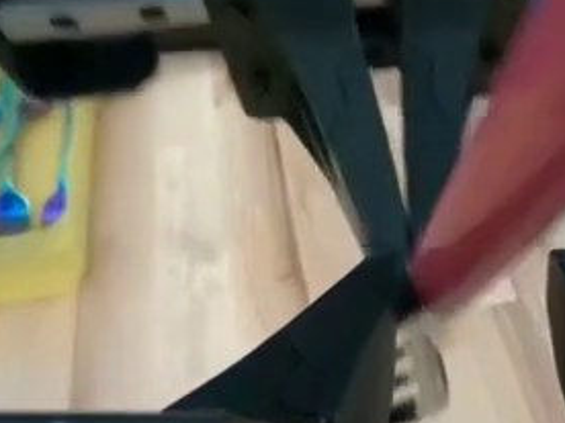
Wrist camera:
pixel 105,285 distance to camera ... 456 mm
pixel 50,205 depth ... 494 mm
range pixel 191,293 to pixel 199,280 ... 11 mm
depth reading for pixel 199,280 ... 454 mm
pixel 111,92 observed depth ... 193 mm
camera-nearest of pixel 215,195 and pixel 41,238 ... pixel 41,238
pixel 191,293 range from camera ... 447 mm
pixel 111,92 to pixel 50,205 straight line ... 321 mm
